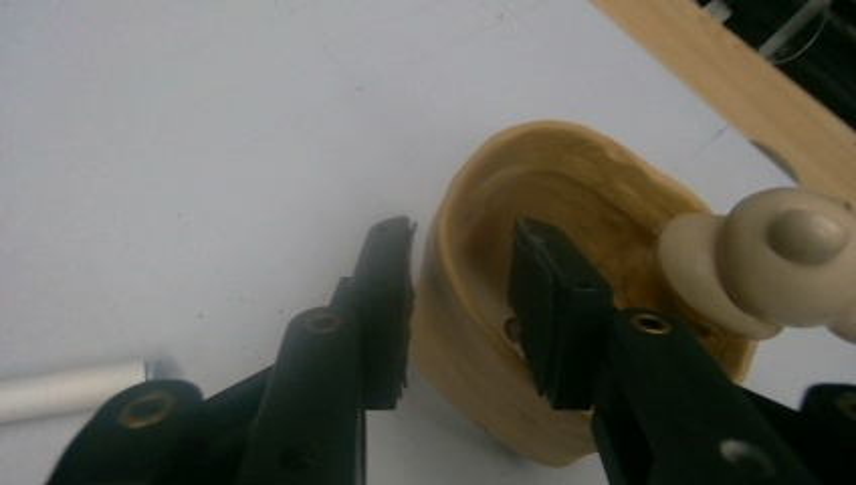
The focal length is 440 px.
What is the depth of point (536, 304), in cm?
8.8
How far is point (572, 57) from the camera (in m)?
0.234
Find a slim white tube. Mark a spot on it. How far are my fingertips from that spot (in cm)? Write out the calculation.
Where the fingertips would meet: pixel (462, 267), depth ≈ 11.2 cm
Slim white tube: pixel (67, 391), depth ≈ 13.8 cm
Forward = object depth - fingertip depth = 13.8 - 11.2 = 2.6 cm
Right of the fingertips ≈ -12.3 cm
Down from the fingertips ≈ 4.1 cm
Straight-line distance = sqrt(forward^2 + right^2 + down^2) = sqrt(2.6^2 + (-12.3)^2 + 4.1^2) = 13.2 cm
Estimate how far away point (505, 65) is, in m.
0.225
